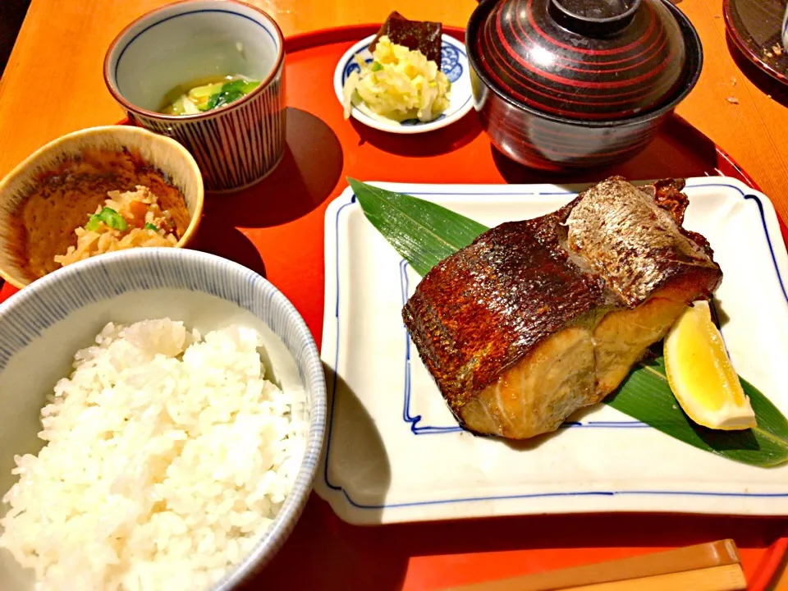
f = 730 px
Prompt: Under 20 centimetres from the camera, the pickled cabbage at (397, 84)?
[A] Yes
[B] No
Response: [B]

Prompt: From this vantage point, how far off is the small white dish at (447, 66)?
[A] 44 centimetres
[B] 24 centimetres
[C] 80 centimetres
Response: [A]

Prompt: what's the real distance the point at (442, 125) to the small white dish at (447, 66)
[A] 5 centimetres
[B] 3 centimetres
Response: [A]

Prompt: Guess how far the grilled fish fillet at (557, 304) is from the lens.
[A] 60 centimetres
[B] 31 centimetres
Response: [B]

